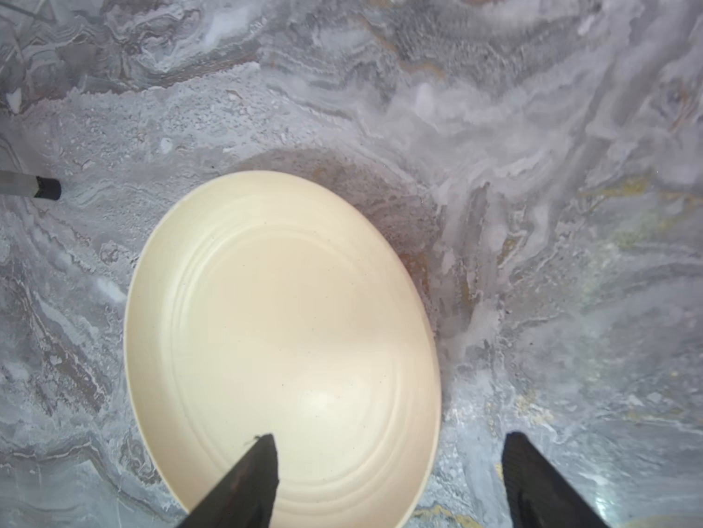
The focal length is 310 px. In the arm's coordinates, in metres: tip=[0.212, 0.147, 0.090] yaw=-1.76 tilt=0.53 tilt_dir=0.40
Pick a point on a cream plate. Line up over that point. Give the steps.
Cream plate: pixel (279, 336)
Spot straight below the gripper: (427, 382)
Gap right in the picture: about -0.092 m
Gap up in the picture: about 0.013 m
Picture right, in the arm's axes = (cos(yaw), sin(yaw)) = (cos(-1.76), sin(-1.76)) = (-0.188, -0.982)
Picture up, in the arm's axes = (-sin(yaw), cos(yaw)) = (0.982, -0.188)
Move = gap right * picture right + gap up * picture up = -0.092 * (-0.188, -0.982) + 0.013 * (0.982, -0.188) = (0.030, 0.088) m
Target = tip + move = (0.212, 0.147) + (0.030, 0.088) = (0.242, 0.235) m
Distance to move = sqrt(0.030^2 + 0.088^2) = 0.093 m
Already lined up (within 0.02 m)? 0.093 >= 0.02, so no
